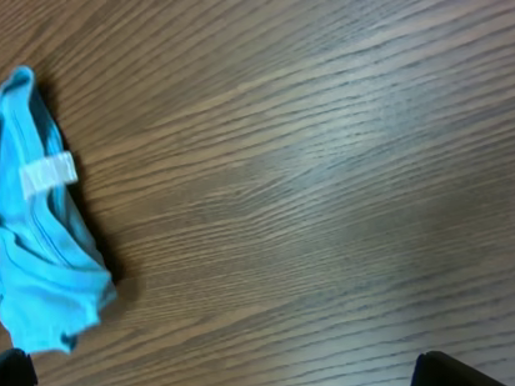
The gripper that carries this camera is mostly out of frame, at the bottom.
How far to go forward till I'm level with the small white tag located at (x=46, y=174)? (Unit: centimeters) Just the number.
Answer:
25.8
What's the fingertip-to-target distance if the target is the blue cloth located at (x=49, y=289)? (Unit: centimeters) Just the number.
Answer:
28.8
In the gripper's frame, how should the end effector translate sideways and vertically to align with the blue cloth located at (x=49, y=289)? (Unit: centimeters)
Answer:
left 14.8, then down 12.2
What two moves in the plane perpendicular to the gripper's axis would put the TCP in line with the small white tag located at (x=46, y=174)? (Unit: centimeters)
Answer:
left 15.2, then down 3.4
